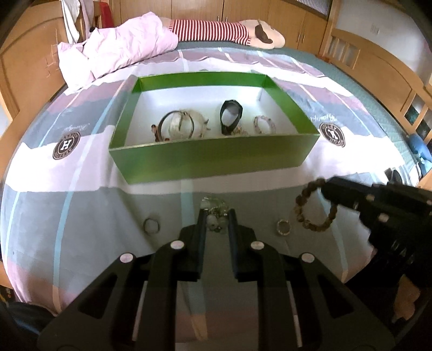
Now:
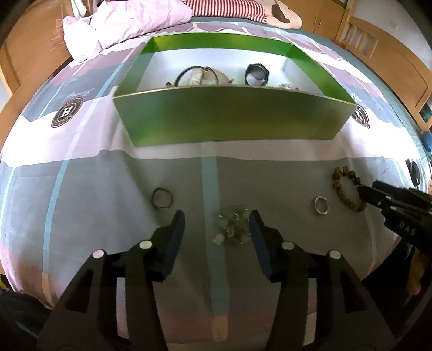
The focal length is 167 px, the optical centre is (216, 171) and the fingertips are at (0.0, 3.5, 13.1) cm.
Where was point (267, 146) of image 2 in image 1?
[237, 179]
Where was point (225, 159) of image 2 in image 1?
[200, 193]
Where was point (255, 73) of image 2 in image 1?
[230, 108]
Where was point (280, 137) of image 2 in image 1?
[249, 170]
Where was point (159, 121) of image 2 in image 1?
[146, 165]
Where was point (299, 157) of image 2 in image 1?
[265, 186]
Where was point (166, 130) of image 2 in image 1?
[153, 170]
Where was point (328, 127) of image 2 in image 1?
[294, 156]
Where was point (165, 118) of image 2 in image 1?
[151, 162]
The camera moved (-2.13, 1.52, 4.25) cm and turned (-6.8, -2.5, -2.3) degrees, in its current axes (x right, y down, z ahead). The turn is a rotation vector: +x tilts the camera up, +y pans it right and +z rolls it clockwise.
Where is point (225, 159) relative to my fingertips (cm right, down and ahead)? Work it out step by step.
Match in image 1: (200, 193)
Lens distortion: small
With the camera's turn undone = (200, 193) rotated by (6.8, 2.5, 2.3) degrees = (207, 173)
Disparity in x = 207 - 225 = -18 px
Pixels from centre = 207 - 216 = -9 px
Depth = (focal length · move right - pixels from centre · move ahead) / disparity = (167 · (-2.13) - (-9) · 4.25) / (-18) = (-355.71 - (-38.25)) / (-18) = -317.46 / (-18) = 17.6 cm
Right of the camera = (x - centre x) · depth / focal length = (225 - 216) · 17.6 / 167 = 0.9 cm
Down from the camera = (y - centre y) · depth / focal length = (159 - 171) · 17.6 / 167 = -1.3 cm
From the fingertips = (right, down, depth) - fingertips = (0.9, -1.3, 17.6) - (0.0, 3.5, 13.1) = (0.9, -4.8, 4.5) cm
Is that point where the fingertips would close? no
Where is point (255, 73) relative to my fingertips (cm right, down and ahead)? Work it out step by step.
Match in image 1: (230, 108)
Lens distortion: too large to triangulate
Depth ≈ 25.0 cm
Right of the camera ≈ 6.9 cm
Down from the camera ≈ -17.2 cm
From the fingertips = (right, down, depth) - fingertips = (6.9, -17.2, 25.0) - (0.0, 3.5, 13.1) = (6.9, -20.7, 11.9) cm
Is that point where the fingertips would close? no
